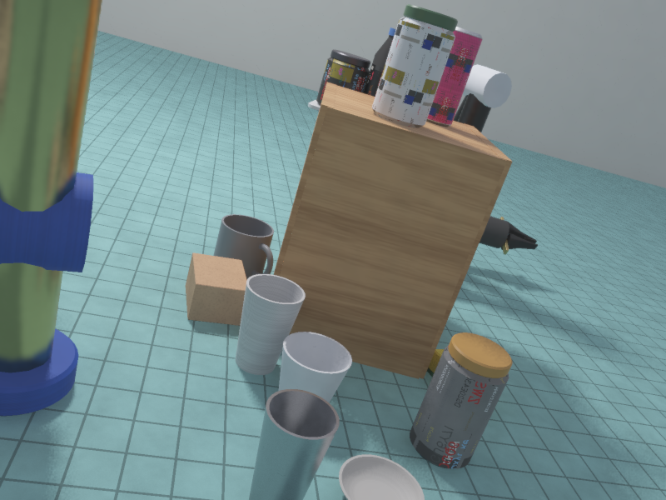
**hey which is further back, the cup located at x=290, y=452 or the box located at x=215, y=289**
the box

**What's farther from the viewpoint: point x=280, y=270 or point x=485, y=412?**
point x=280, y=270

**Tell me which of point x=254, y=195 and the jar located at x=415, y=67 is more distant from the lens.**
point x=254, y=195

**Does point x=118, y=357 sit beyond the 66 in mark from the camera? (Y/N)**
N

